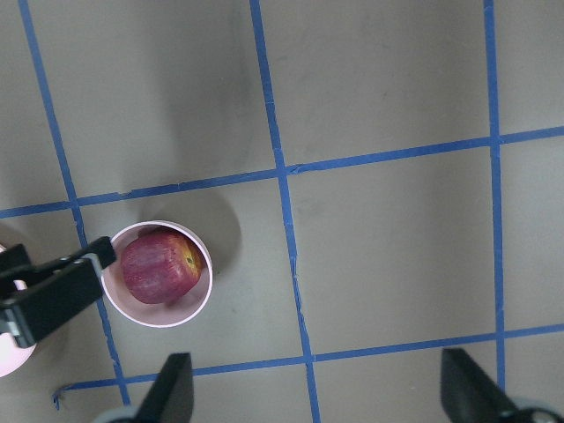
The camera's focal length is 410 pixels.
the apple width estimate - 8.2 cm.
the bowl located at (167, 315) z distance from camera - 46.4 cm.
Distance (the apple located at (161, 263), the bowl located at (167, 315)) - 7.6 cm.
